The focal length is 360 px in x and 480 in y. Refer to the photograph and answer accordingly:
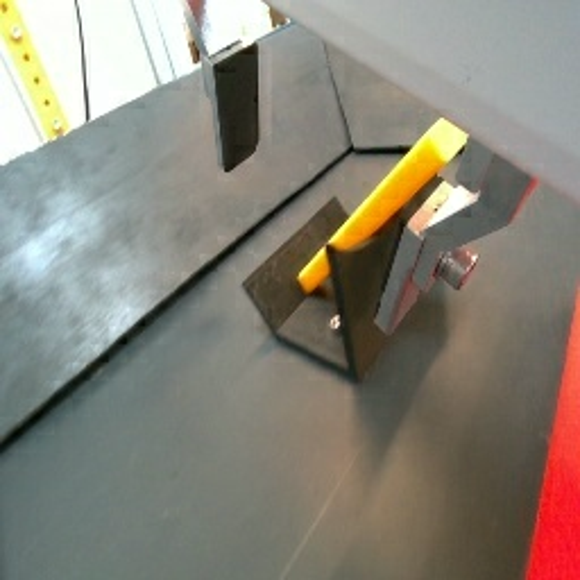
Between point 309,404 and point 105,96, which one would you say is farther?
point 105,96

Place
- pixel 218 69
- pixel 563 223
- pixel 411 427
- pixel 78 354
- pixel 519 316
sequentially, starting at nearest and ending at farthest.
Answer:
pixel 218 69 → pixel 411 427 → pixel 519 316 → pixel 563 223 → pixel 78 354

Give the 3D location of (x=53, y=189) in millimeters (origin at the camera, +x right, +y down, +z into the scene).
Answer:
(-248, -84, 379)

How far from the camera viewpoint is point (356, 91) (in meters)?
0.537

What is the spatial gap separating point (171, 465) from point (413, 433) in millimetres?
151

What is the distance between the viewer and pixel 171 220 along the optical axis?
40.5 centimetres

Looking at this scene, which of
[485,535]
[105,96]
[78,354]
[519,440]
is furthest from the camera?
[105,96]

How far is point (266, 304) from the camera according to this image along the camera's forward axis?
0.927 ft

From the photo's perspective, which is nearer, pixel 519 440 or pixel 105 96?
pixel 519 440

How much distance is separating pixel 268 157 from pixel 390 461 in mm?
368

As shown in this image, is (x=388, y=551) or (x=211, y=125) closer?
(x=388, y=551)

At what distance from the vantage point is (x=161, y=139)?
441 mm

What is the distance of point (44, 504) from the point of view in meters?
0.241

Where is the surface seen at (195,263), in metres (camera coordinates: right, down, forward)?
(-0.097, -0.024, 0.396)

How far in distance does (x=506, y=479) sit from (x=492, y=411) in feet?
0.101

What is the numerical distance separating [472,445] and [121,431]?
23.7 centimetres

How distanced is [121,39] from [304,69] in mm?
277

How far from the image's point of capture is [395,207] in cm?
20.1

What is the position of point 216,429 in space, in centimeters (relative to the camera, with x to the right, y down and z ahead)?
(-4.5, 6.9, 23.9)

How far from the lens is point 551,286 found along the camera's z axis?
232 millimetres

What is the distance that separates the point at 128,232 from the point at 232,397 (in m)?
0.214

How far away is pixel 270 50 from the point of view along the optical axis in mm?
558

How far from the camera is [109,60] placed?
1.680ft
